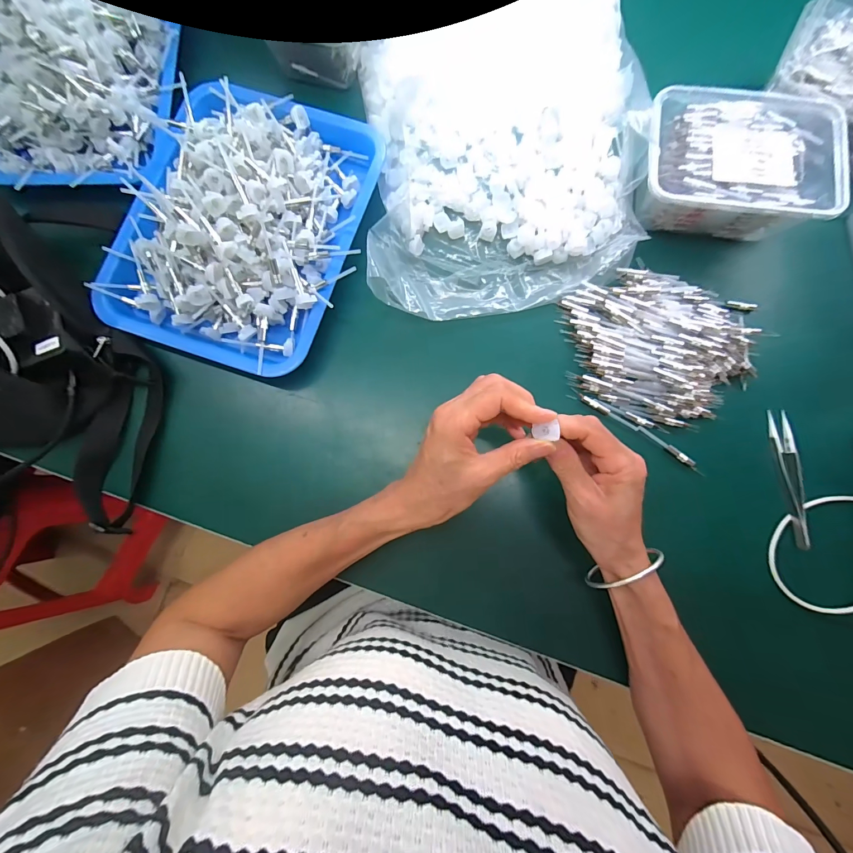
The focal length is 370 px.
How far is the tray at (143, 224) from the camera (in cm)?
35.5
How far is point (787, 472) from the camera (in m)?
0.330
